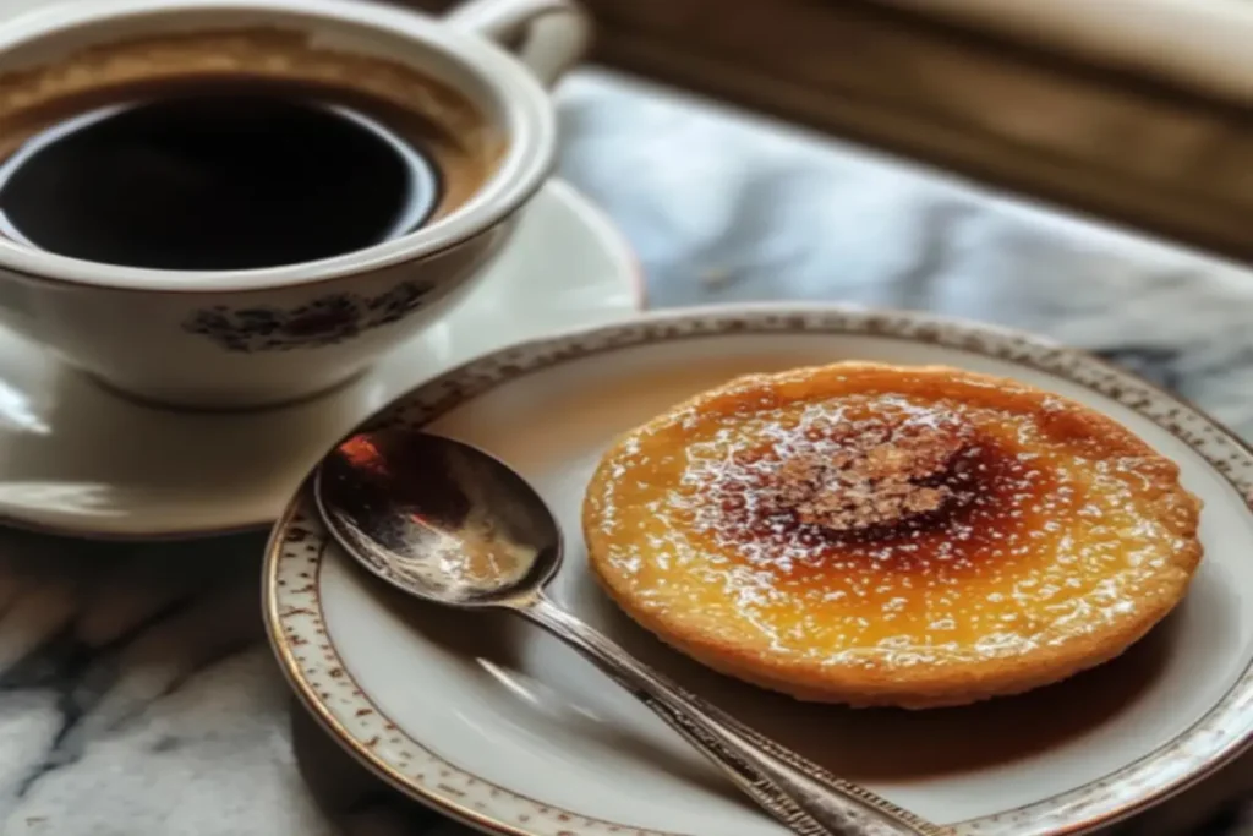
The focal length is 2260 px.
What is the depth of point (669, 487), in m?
0.35
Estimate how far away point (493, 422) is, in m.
0.37
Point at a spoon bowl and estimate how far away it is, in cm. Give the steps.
Location: (438, 518)
Endpoints: (318, 468), (557, 568)
Apparent size = sqrt((557 - 318)^2 + (568 - 468)^2) = 259 px
Actual size: about 3.9 cm
Depth = focal length * actual size / apparent size = 2260 * 3.9 / 259 = 34.0 cm
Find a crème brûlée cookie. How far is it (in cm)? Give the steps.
Location: (888, 533)
Endpoints: (583, 523), (1199, 547)
Apparent size = sqrt((1199 - 583)^2 + (547 - 523)^2) = 616 px
Actual size: about 9.2 cm
Depth = focal length * actual size / apparent size = 2260 * 9.2 / 616 = 33.8 cm
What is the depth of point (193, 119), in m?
0.43
